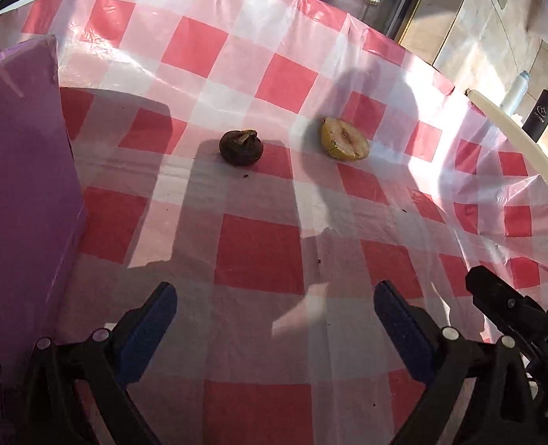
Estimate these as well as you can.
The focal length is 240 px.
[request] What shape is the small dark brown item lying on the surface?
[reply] It is roughly round.
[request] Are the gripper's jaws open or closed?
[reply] Open
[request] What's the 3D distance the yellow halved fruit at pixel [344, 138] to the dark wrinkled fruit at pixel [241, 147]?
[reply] My estimate is 129 mm.
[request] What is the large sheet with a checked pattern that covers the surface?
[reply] It is a tablecloth.
